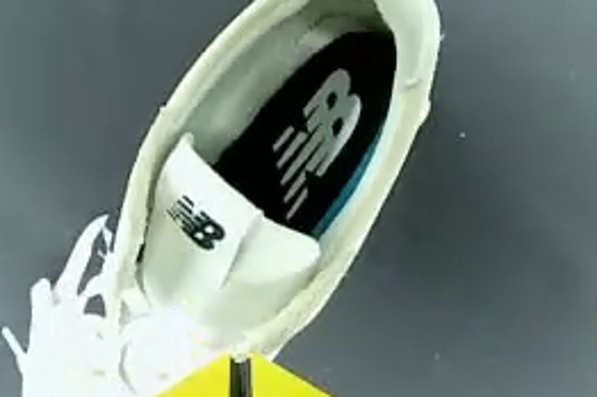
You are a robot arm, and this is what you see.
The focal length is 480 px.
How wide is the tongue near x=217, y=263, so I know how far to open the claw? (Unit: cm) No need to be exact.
It's about 5cm across.

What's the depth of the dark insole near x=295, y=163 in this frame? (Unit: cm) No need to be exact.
Maybe 19cm.

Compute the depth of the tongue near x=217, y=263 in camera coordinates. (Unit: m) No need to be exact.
Around 0.14m.

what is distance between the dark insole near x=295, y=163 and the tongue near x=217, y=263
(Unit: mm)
I get 70mm.

